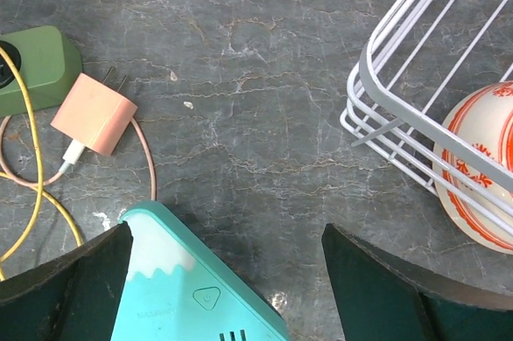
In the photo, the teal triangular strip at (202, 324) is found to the left of the gripper.
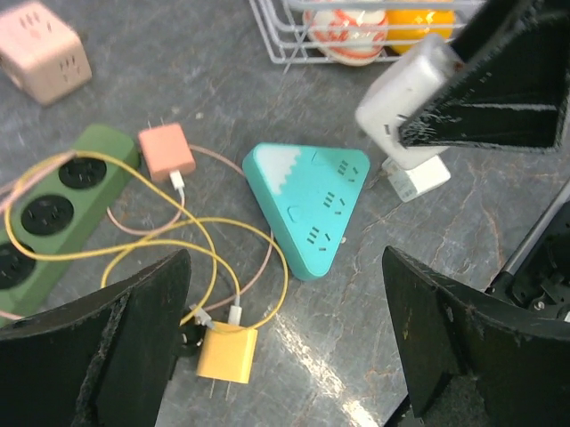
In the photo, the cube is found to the right of the gripper.
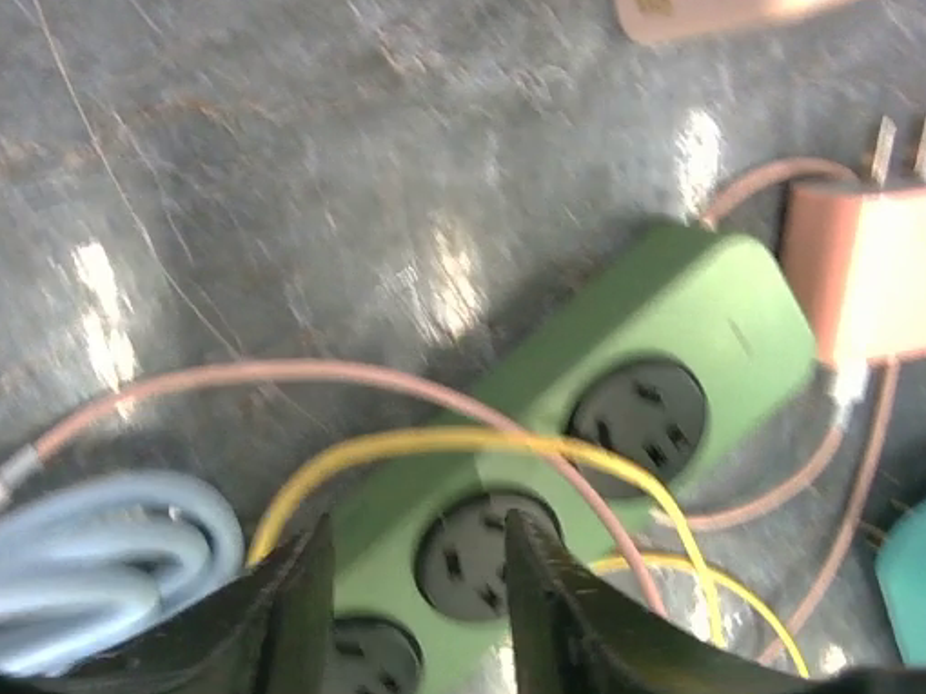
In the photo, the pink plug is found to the right of the gripper.
